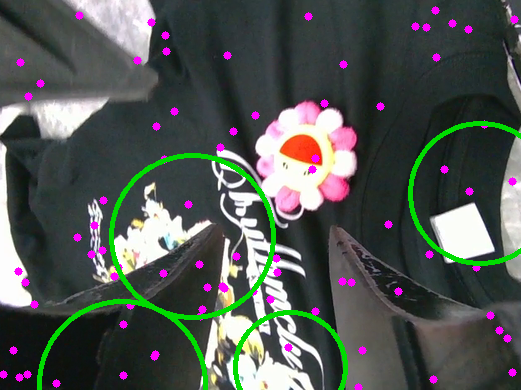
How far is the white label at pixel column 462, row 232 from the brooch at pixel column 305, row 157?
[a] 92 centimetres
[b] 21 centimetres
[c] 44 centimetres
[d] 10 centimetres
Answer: d
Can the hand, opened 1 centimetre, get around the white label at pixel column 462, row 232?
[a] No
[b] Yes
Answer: a
